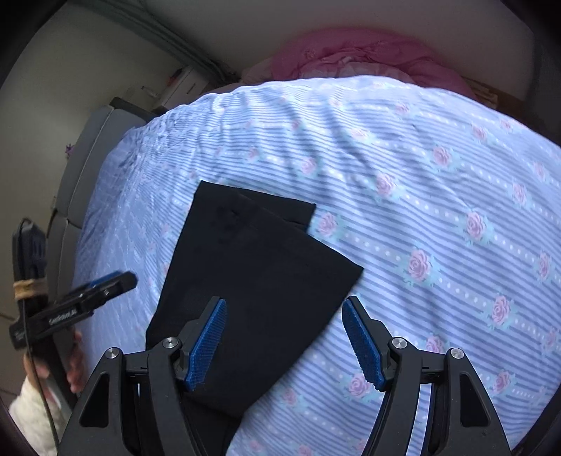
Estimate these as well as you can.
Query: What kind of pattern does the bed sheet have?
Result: It has blue and white stripes with pink roses scattered over them.
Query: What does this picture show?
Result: It shows a wide-angle view of handheld-style grippers working with a dark garment on a bed.
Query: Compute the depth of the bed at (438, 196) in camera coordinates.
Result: 14.0 centimetres
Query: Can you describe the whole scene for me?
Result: A dark piece of clothing lies partly folded on a bed, with black gripper jaws with blue pads reaching in from the bottom of the view. At the left, a hand is next to another black gripper device with a blue tip. Pink bedding is bunched up in the background near a pale wall.
